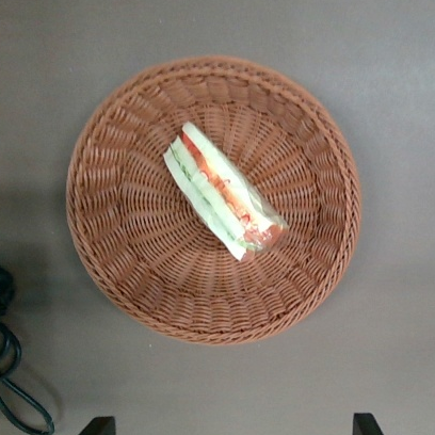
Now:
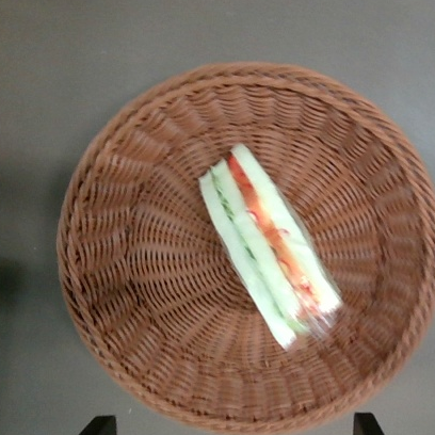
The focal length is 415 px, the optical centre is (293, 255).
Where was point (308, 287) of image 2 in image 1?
[247, 216]
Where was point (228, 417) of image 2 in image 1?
[222, 332]
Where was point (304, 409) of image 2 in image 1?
[278, 317]
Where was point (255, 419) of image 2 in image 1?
[242, 330]
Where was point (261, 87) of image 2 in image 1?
[193, 76]
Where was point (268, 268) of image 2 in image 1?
[219, 208]
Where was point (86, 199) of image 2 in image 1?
[82, 185]
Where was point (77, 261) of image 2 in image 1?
[85, 233]
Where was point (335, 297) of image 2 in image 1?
[270, 221]
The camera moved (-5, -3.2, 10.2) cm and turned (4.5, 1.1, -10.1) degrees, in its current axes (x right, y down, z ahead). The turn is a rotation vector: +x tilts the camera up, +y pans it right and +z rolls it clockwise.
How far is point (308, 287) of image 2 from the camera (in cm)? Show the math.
Match in image 1: (247, 216)
Lens distortion: small
Corrected for the turn = (247, 216) rotated by (-4.5, -1.1, 10.1) degrees = (244, 240)
Disparity in x = 244 - 308 = -64 px
Pixels from centre = 244 - 293 = -49 px
Depth = (focal length · move right - pixels from centre · move ahead) / disparity = (415 · (-5) - (-49) · 10.2) / (-64) = (-2075 - (-499.8)) / (-64) = -1575.2 / (-64) = 24.6 cm
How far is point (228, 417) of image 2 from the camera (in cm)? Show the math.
Match in image 1: (222, 332)
Lens distortion: small
Corrected for the turn = (222, 332) rotated by (-4.5, -1.1, 10.1) degrees = (197, 352)
Disparity in y = 352 - 417 = -65 px
Pixels from centre = 352 - 255 = 97 px
Depth = (focal length · move down - pixels from centre · move ahead) / disparity = (415 · (-3.2) - 97 · 10.2) / (-65) = (-1328 - 989.4) / (-65) = -2317.4 / (-65) = 35.7 cm
